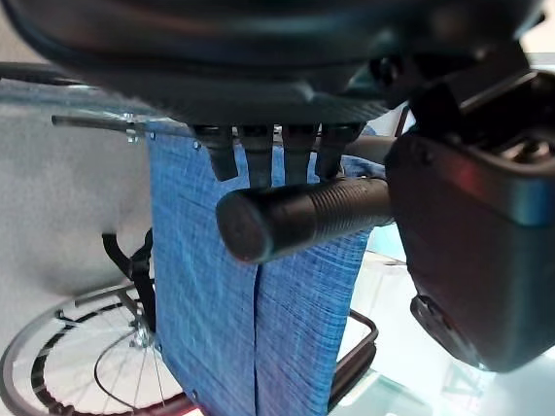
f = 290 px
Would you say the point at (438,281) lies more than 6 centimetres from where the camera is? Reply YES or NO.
YES
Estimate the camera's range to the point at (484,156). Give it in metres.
Around 0.052 metres
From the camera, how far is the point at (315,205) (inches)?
Around 4.2 inches
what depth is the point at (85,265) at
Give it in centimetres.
Around 74.7 centimetres
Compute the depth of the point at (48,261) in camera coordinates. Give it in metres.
Around 0.688 metres
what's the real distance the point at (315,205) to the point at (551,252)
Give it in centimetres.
Around 6.7 centimetres
